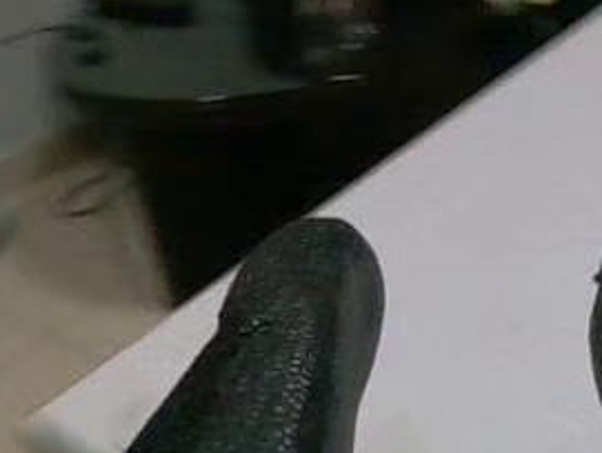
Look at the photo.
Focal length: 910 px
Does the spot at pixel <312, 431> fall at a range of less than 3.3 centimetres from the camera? no
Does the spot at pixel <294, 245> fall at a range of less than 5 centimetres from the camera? no
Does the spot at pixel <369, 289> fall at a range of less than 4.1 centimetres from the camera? no
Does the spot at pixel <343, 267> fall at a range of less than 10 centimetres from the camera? yes
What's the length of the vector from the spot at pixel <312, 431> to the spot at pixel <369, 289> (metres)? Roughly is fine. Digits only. 0.03
